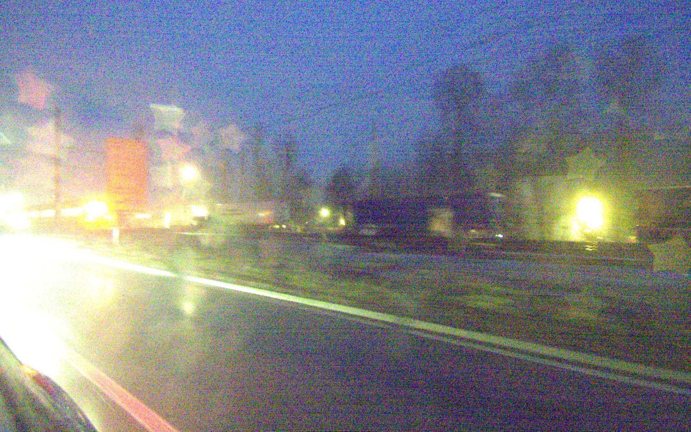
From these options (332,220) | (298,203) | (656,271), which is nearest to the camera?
(656,271)

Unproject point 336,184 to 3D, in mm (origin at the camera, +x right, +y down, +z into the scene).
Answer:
(-529, -4348, 52181)

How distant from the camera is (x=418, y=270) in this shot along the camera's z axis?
8.04 metres

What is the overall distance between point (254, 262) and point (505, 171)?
30.2 meters

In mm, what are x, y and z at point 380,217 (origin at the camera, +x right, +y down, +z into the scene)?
(3924, 220, 34827)

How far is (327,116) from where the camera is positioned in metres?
2.06

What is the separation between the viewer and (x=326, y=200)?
181 feet

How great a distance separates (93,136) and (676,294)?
67.4 feet

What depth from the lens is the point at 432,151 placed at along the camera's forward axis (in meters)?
43.1

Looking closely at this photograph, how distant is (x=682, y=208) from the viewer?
69.8 feet

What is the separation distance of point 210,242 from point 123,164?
592 cm

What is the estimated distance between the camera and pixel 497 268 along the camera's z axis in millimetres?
8046

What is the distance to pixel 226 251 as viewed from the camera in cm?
1171

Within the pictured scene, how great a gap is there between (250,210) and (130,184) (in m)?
30.3

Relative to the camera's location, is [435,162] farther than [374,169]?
No

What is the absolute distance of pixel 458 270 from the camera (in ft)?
25.1

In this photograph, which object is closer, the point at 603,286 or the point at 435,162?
the point at 603,286

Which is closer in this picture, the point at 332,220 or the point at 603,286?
the point at 603,286

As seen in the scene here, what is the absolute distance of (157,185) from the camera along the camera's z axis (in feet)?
60.5

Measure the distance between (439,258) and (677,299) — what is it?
194 inches

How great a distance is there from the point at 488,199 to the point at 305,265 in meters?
23.3

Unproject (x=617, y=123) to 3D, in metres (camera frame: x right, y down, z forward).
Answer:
(24.33, -7.78, 31.54)

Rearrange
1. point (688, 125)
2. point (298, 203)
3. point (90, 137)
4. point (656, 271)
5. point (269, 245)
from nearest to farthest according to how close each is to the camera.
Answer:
point (656, 271), point (269, 245), point (90, 137), point (688, 125), point (298, 203)
